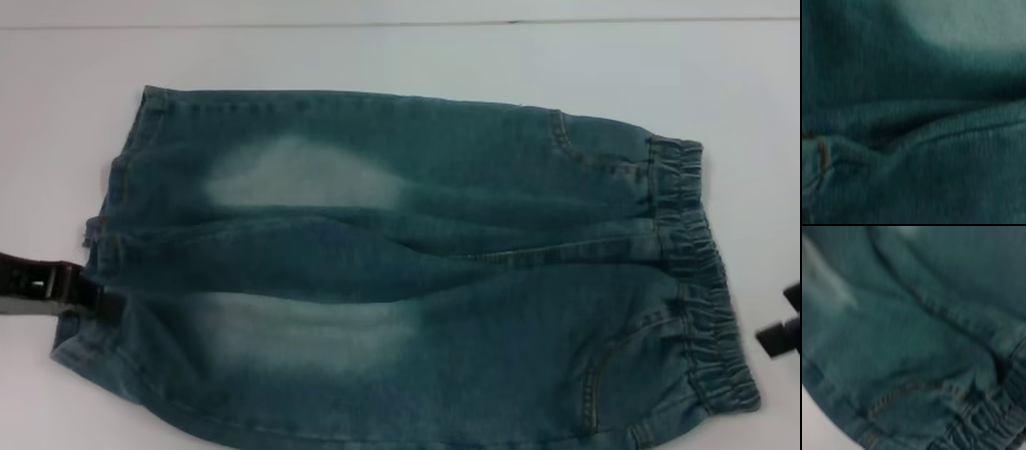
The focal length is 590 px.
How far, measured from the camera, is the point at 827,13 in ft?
0.789

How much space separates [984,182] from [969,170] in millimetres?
10

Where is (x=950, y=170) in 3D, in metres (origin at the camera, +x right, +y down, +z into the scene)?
(0.014, 0.023, 0.240)

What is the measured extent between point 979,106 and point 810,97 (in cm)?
7.9

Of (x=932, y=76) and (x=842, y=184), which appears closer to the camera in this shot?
(x=842, y=184)

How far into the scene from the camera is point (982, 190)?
25.2cm

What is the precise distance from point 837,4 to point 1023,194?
0.118 meters

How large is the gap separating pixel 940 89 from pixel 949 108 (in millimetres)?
15

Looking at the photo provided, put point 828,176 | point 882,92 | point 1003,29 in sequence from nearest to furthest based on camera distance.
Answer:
1. point 828,176
2. point 882,92
3. point 1003,29

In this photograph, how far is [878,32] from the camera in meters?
0.253

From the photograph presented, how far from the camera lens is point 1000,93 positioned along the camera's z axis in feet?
0.911

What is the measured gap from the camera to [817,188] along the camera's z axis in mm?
204

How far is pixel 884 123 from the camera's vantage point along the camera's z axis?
22.9cm

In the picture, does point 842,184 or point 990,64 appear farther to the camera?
point 990,64

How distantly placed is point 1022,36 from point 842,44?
113 mm

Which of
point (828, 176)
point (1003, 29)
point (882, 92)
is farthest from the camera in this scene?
point (1003, 29)

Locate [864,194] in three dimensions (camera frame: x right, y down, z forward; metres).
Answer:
(-0.019, 0.031, 0.220)

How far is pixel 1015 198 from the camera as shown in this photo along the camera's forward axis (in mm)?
268

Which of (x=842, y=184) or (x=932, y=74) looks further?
(x=932, y=74)

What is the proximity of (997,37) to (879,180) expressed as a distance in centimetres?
11.4

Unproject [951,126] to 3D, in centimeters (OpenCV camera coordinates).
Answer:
(1.5, 0.6, 23.5)

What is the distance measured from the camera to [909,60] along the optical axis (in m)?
0.257

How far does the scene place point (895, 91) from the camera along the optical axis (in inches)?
9.82
